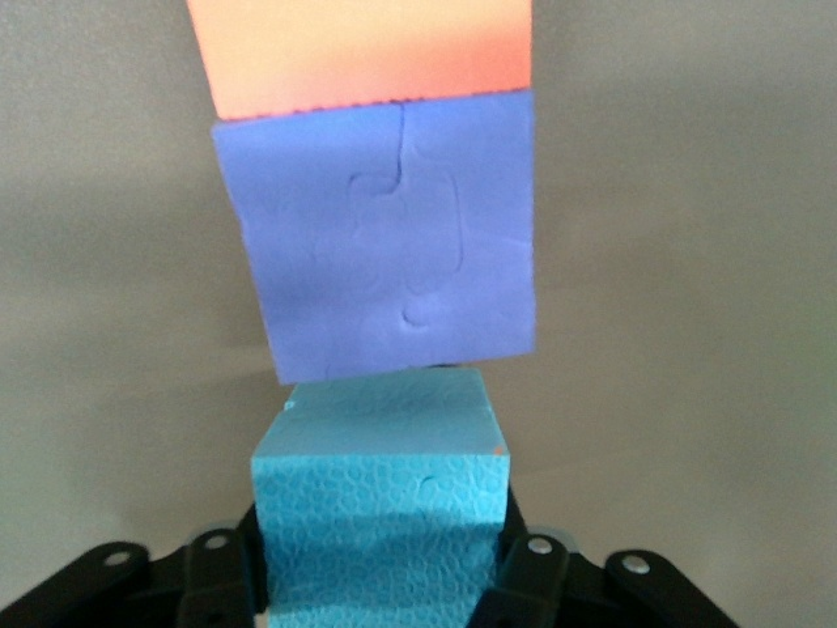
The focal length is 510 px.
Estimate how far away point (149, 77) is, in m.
0.137
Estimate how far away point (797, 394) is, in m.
0.214
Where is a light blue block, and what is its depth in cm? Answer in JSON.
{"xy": [379, 497], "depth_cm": 11.4}
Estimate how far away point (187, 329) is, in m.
0.173
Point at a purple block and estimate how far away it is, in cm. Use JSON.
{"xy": [392, 236], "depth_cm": 10.5}
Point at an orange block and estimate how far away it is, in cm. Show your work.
Location: (360, 54)
Endpoints: (203, 60), (530, 60)
Size in the image = 530 - 203 = 327 px
Actual size: about 5.8 cm
Distance = focal length * actual size / size in the image = 510 * 5.8 / 327 = 9.0 cm
